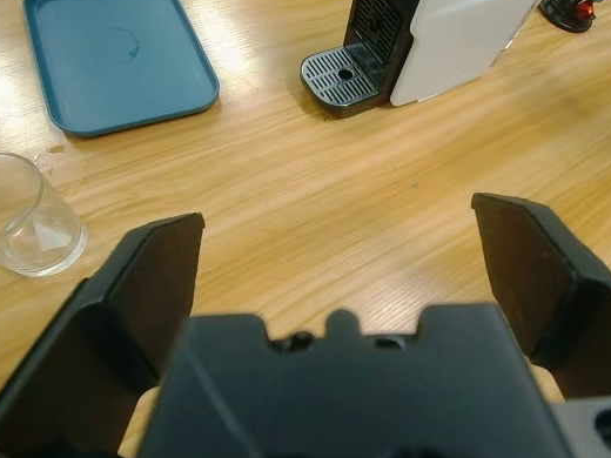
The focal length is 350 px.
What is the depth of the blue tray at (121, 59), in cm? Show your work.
Real size ≈ 17.0 cm
Edge pixels: (38, 67), (191, 31)
Apparent size = √((191 − 38)² + (67 − 31)²) = 157 px
Distance = focal length × real size / apparent size = 350 × 17.0 / 157 = 37.9 cm
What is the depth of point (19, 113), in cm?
34.8
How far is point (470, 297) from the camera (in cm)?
36.6
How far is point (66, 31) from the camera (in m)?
0.40
